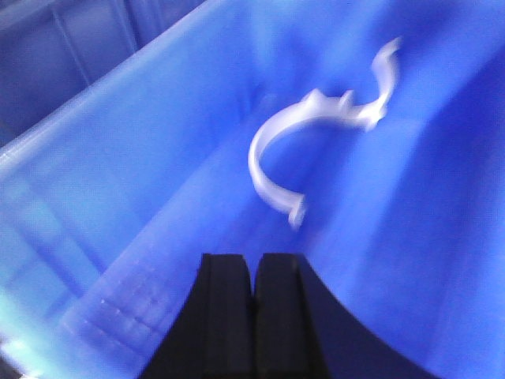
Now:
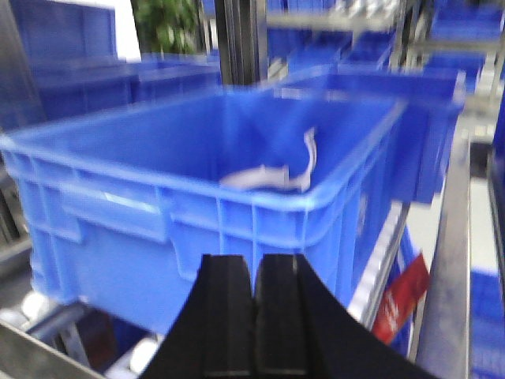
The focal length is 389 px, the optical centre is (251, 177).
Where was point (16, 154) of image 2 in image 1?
out of view
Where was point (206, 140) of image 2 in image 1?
[233, 68]
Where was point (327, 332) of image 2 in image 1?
on the gripper
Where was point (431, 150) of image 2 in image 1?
out of view
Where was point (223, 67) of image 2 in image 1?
out of view
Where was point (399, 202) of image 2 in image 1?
out of view
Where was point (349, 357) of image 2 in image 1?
on the gripper
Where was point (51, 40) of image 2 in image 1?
out of view
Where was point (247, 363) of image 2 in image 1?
on the gripper
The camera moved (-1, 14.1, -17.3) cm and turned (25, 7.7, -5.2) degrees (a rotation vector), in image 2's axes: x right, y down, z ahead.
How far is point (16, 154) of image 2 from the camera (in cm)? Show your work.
In image 1: out of view, so can't triangulate
Estimated depth ≈ 35.7 cm
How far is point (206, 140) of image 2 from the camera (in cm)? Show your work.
In image 1: (233, 68)
Lens distortion: small
Without the rotation = (233, 68) rotated by (-25, -7.7, 5.2) degrees = (182, 237)
Parallax in y = 237 - 140 = 97 px
Pixels from centre = 237 - 177 = 60 px
Depth = (focal length × move down - pixels from centre × move ahead) / parallax = (389 × 14.1 - 60 × (-17.3)) / 97 = (5484.9 - (-1038)) / 97 = 6522.9 / 97 = 67.2 cm
